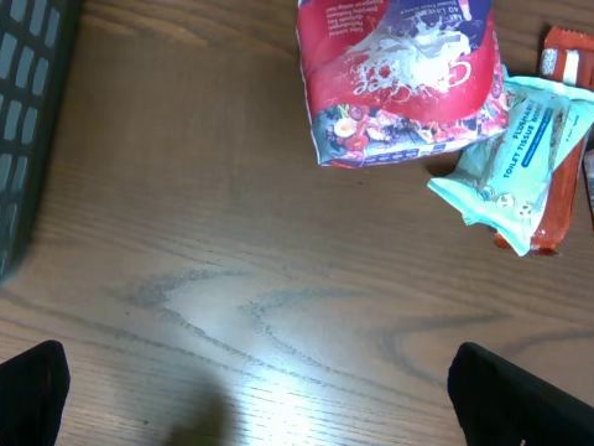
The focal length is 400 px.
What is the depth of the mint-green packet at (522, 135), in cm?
28.8
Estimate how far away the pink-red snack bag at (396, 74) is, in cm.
27.1
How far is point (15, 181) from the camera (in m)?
0.292
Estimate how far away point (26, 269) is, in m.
0.353
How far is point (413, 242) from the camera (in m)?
0.333
